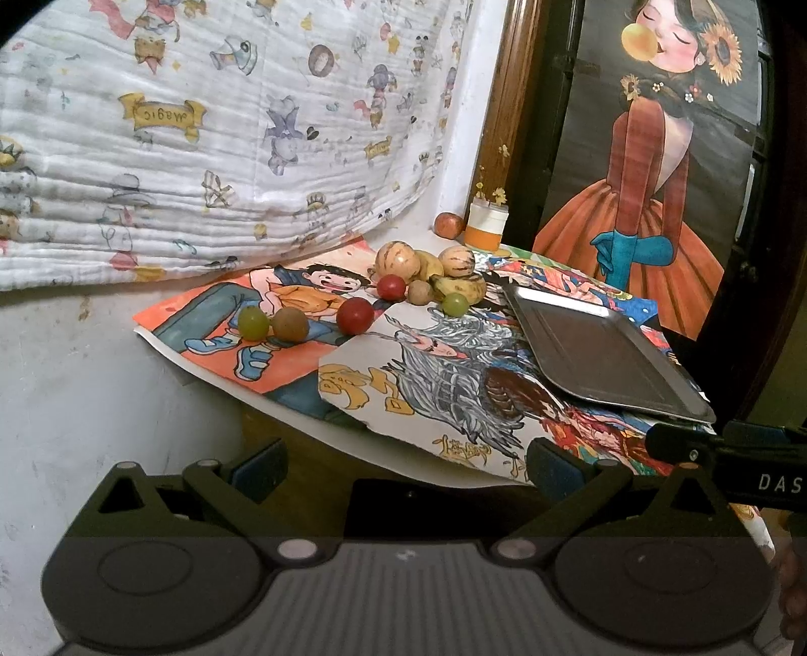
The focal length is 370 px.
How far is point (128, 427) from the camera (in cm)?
23.5
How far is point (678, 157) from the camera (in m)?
0.728
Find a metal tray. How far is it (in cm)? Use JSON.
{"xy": [589, 349], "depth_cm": 38.8}
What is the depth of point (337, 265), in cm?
45.6
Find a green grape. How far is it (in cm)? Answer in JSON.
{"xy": [253, 324], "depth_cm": 25.2}
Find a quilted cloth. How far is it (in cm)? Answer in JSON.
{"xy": [172, 138], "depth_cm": 18.7}
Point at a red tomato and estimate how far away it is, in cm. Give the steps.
Location: (354, 315)
Edge pixels: (336, 316), (373, 316)
Size in pixels = 373 − 336 = 37 px
True size ≈ 3.0 cm
Distance = focal length × true size ÷ size in pixels = 370 × 3.0 ÷ 37 = 30.0 cm
